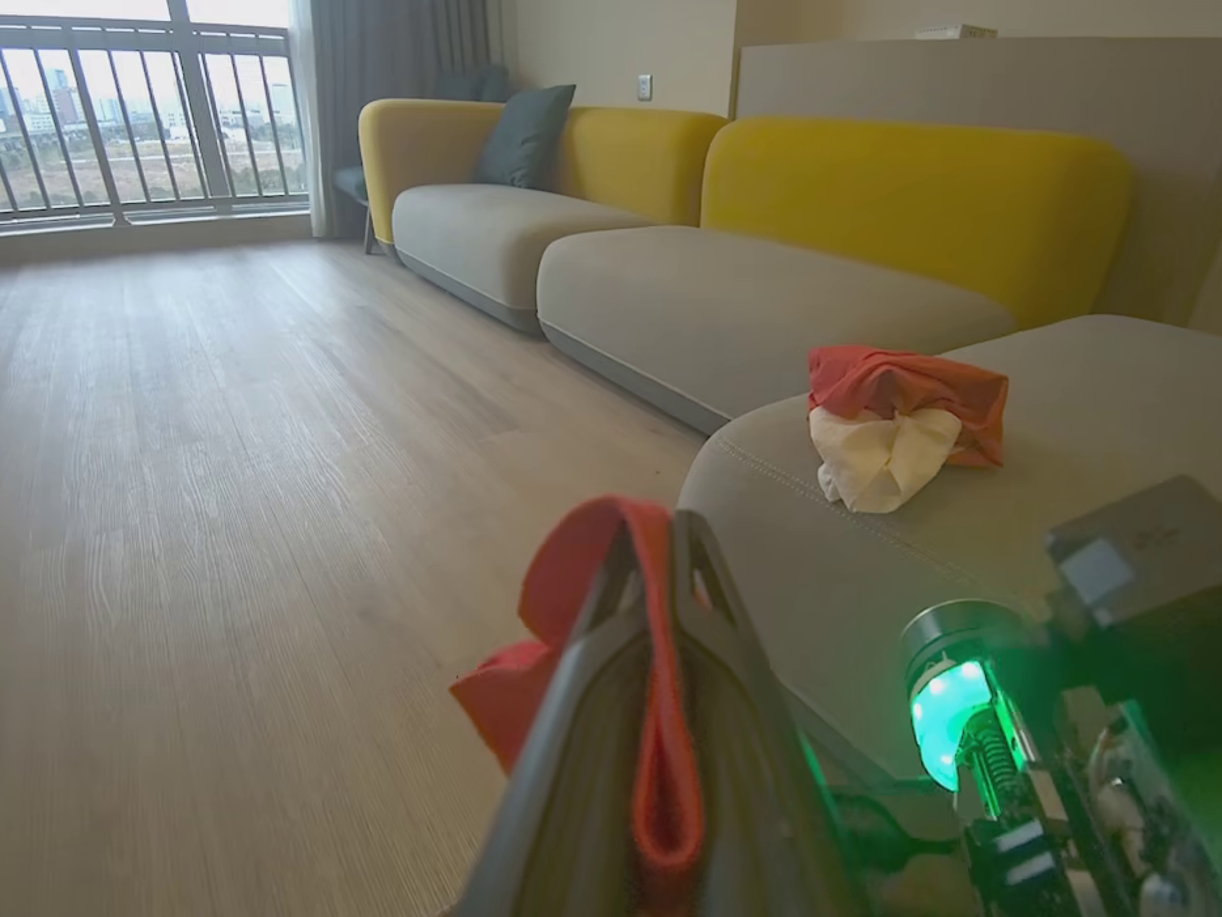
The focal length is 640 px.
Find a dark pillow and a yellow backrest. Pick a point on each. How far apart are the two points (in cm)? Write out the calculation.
Dark pillow: at (514, 161), depth ≈ 252.9 cm
Yellow backrest: at (980, 207), depth ≈ 140.5 cm
Difference in the image plane ≈ 145.9 cm
Depth difference = 252.9 - 140.5 = 112.4 cm
Straight-line distance = sqrt(difference in the image plane^2 + depth difference^2) = sqrt(145.9^2 + 112.4^2) = 184.2 cm
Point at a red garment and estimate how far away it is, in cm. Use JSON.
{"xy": [875, 381], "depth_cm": 57.5}
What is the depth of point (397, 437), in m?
1.401
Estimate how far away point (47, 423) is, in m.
1.384
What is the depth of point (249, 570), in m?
0.990
